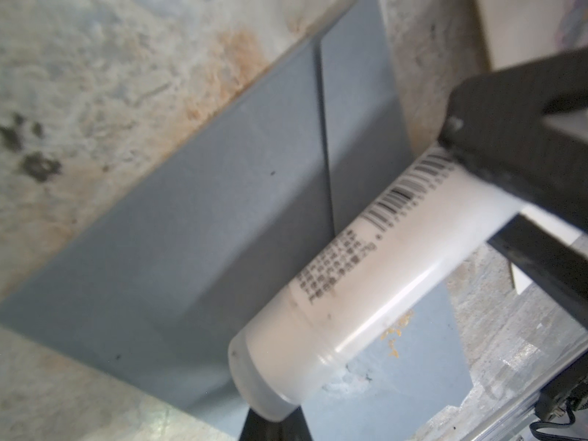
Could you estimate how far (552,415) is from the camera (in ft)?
0.90

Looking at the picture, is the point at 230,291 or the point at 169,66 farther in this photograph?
the point at 230,291

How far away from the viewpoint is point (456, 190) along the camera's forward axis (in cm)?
6.1

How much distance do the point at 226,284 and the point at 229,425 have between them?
6.4 centimetres

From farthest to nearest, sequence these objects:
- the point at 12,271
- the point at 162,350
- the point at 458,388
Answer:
the point at 458,388 → the point at 162,350 → the point at 12,271

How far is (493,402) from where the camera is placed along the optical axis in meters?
0.23

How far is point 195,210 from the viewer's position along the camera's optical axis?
0.06 metres

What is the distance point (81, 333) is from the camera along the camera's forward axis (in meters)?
0.06

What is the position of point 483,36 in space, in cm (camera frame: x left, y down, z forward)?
(-5.5, -5.1, 8.3)

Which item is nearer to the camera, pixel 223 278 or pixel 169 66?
pixel 169 66

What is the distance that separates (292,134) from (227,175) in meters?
0.02

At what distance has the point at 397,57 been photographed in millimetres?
72

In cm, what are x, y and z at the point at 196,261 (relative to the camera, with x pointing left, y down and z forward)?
(2.7, 1.1, 6.5)

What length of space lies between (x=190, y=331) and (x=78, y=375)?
32 mm

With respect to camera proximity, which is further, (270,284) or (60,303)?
(270,284)

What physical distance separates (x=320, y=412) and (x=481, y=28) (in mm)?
148

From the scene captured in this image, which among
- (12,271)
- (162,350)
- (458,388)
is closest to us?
(12,271)

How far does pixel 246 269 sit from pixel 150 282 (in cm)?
2.6

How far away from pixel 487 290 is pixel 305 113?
0.472ft

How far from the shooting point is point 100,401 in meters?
0.07

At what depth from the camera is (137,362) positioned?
67 millimetres

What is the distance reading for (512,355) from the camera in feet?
0.67

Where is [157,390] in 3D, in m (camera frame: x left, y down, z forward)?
(0.045, 0.052, 0.074)
